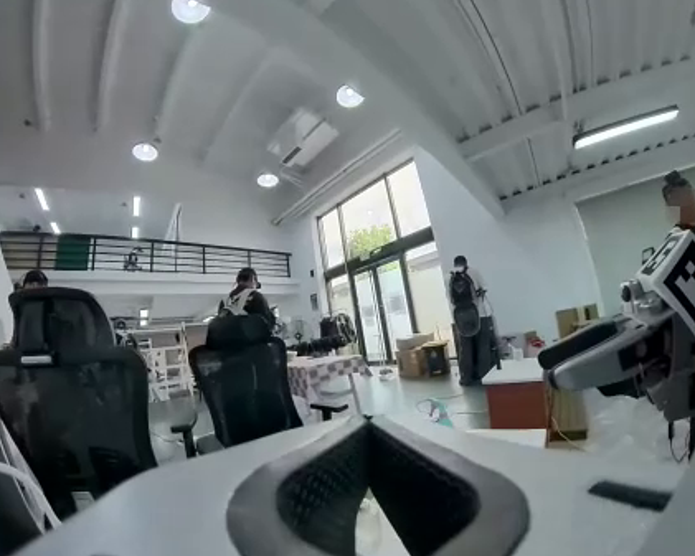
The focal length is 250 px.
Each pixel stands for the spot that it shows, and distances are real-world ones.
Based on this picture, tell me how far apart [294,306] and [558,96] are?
739.7 cm

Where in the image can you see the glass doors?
[393, 307]

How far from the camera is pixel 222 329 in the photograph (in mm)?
1223

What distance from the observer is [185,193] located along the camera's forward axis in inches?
240.92

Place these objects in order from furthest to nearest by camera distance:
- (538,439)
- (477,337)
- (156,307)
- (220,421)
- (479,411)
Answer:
(156,307) > (477,337) > (479,411) > (220,421) > (538,439)

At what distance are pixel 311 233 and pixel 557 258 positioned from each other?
5.984 meters

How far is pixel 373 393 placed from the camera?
3498mm

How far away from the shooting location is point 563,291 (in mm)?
3025

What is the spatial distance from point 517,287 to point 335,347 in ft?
12.407

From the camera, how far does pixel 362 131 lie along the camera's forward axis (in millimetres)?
5303

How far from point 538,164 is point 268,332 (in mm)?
3699

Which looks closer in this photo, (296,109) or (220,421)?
(220,421)

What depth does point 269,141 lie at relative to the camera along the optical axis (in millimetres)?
5869

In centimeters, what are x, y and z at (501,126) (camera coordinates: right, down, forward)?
(144.7, -149.2, 197.0)

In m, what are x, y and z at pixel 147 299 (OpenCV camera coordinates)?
(-4.986, 0.466, 5.335)

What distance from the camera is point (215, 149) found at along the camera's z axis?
5.775 m

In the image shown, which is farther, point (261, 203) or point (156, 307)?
point (261, 203)

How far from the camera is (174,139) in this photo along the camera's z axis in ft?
16.943
